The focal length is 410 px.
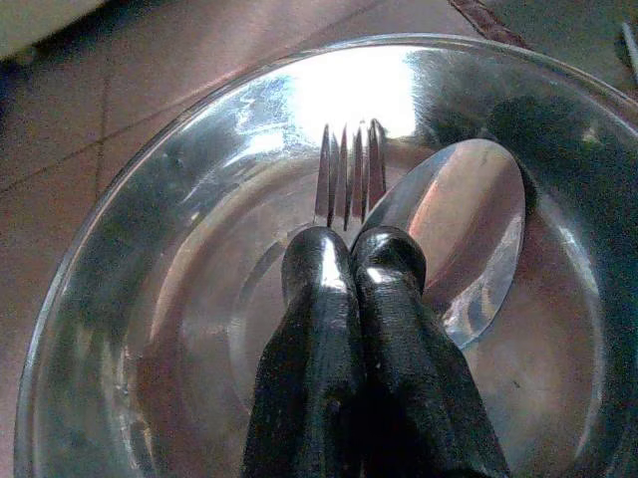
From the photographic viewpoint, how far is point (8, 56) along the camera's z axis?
0.242 meters

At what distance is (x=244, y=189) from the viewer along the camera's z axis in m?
0.154

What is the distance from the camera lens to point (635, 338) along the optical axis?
0.296ft

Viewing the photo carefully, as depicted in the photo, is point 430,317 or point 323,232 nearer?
point 430,317

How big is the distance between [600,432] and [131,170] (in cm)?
15.6

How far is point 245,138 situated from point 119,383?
0.094m

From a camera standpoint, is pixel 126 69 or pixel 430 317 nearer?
pixel 430 317

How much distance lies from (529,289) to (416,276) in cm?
4.1

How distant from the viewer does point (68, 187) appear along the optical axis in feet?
0.672

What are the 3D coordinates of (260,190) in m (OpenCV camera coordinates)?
(-0.023, -0.019, 0.153)

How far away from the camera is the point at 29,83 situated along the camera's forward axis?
10.39 inches

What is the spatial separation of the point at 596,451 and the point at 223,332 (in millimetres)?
106

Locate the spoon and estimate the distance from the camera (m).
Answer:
(464, 225), 0.109 m

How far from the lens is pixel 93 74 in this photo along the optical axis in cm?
24.6

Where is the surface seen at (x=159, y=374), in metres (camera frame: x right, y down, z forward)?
(-0.052, 0.044, 0.129)

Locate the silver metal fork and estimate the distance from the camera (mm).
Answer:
[350,175], 142 mm

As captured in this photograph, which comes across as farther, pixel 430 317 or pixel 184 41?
pixel 184 41

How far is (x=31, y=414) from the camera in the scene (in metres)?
0.108

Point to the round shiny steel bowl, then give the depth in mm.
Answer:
(151, 250), 146 mm

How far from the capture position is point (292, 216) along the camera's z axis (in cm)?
14.7
